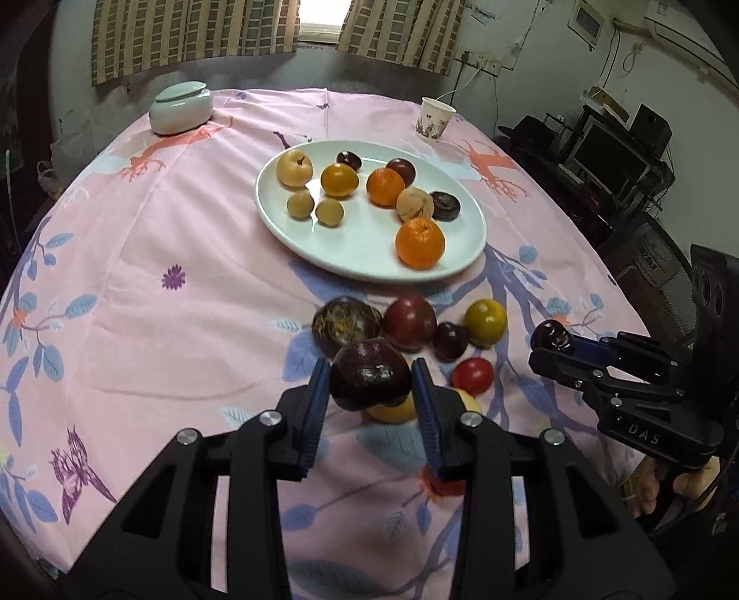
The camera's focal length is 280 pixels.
The nearer to the camera, of the pale lidded jar seen at column 181, row 107 and the spot at column 514, row 469, is the spot at column 514, row 469.
The nearer to the camera, of the white oval plate seen at column 370, row 259 and the spot at column 306, row 304, is the spot at column 306, row 304.
The nearer to the camera, of the dark purple fruit seen at column 371, row 375 and the paper cup seen at column 435, row 119, is the dark purple fruit.
The nearer to the camera, of the spot at column 405, row 459 and the spot at column 394, row 185, is the spot at column 405, row 459.
The nearer to the camera, of the spot at column 197, row 268 and the spot at column 382, row 66, is the spot at column 197, row 268.
The spot at column 151, row 303 lies at roughly 18.6 centimetres from the camera.
